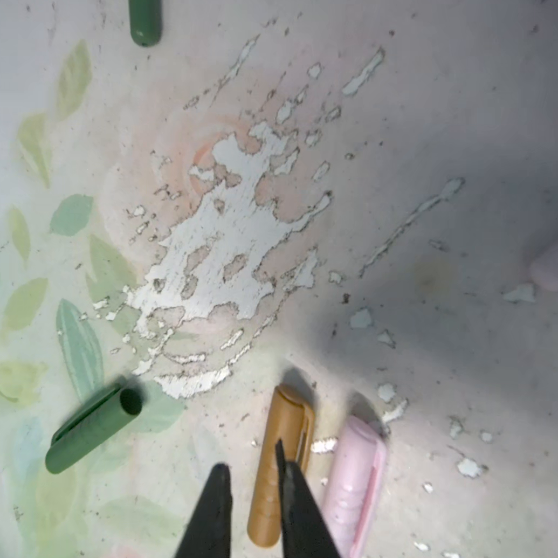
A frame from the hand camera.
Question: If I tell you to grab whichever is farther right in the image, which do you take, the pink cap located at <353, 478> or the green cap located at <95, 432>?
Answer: The pink cap

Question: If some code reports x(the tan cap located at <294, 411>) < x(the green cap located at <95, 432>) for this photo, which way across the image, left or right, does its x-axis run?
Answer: Left

